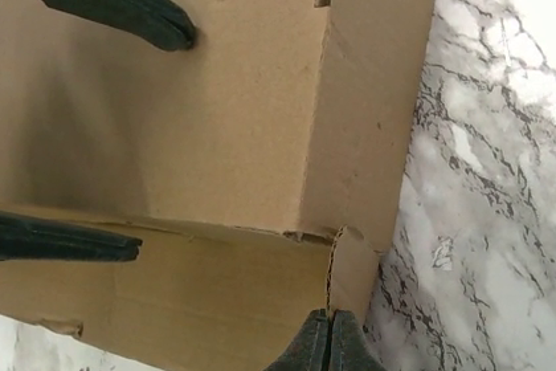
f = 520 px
1. How far the fingers are from the box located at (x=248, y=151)? Answer in metres.
0.054 metres
